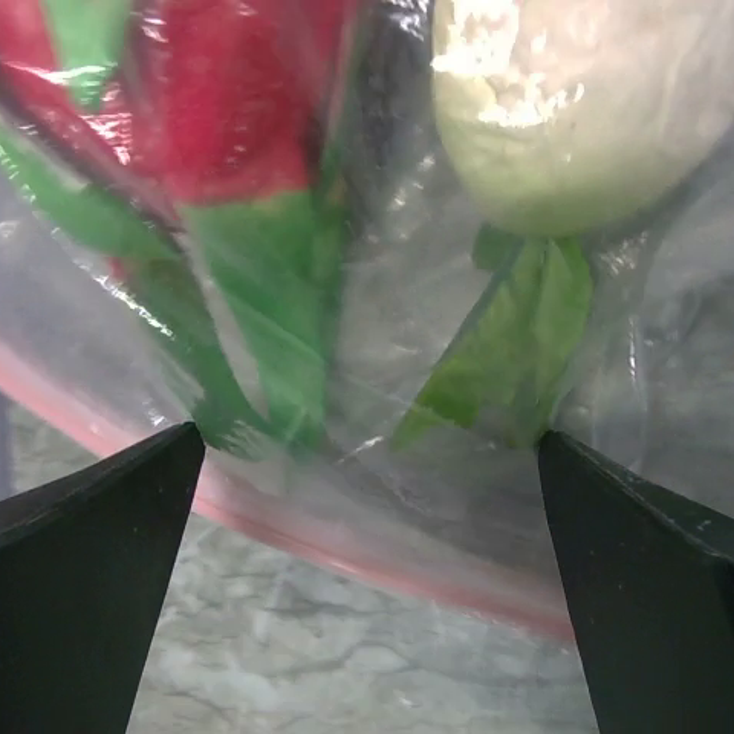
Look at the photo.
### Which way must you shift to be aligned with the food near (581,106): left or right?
right

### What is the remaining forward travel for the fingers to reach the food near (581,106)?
approx. 1.9 centimeters

